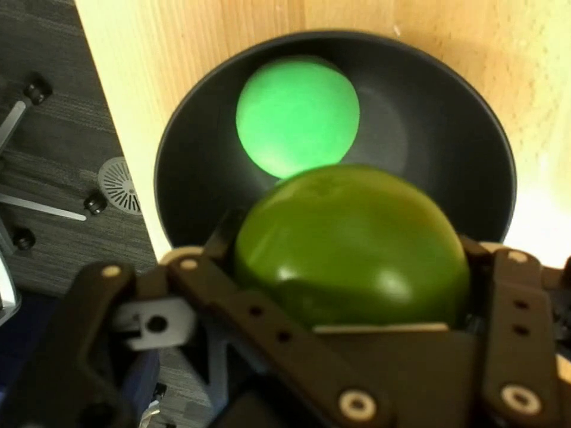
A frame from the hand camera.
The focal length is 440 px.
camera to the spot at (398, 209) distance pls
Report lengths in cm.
12.1 centimeters.
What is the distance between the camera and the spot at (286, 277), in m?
0.114 meters.
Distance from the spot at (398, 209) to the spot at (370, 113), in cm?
14.3 centimeters.
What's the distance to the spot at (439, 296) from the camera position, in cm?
11.7 centimeters.
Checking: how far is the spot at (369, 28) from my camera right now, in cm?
22.9 centimeters.
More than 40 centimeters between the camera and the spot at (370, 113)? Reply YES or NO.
NO.
